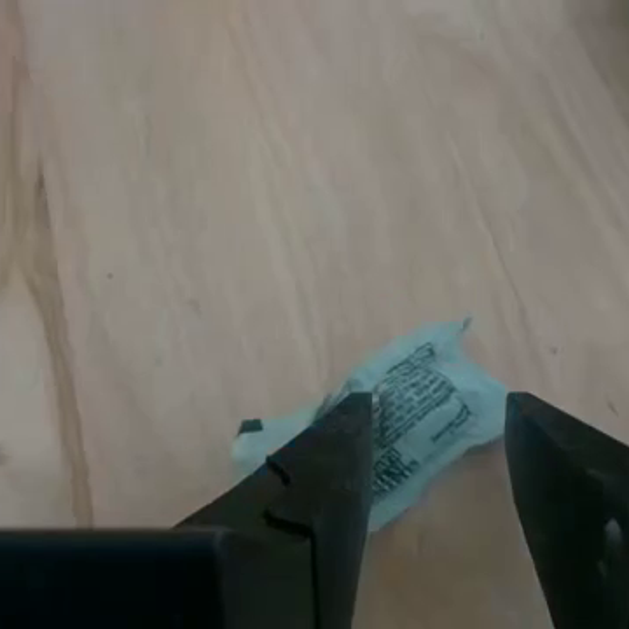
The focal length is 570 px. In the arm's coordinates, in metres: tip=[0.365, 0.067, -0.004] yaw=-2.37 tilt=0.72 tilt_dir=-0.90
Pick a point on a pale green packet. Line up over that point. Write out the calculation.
Pale green packet: at (414, 406)
Where the gripper would land: (436, 415)
Gap right in the picture: about -0.004 m
Gap up in the picture: about 0.002 m
Picture right, in the arm's axes = (cos(yaw), sin(yaw)) = (cos(-2.37), sin(-2.37)) = (-0.717, -0.697)
Picture up, in the arm's axes = (-sin(yaw), cos(yaw)) = (0.697, -0.717)
Move = gap right * picture right + gap up * picture up = -0.004 * (-0.717, -0.697) + 0.002 * (0.697, -0.717) = (0.004, 0.001) m
Target = tip + move = (0.365, 0.067) + (0.004, 0.001) = (0.369, 0.068) m
Length of the move = sqrt(0.004^2 + 0.001^2) = 0.004 m
Lined up already (within 0.02 m)? 0.004 < 0.02, so yes
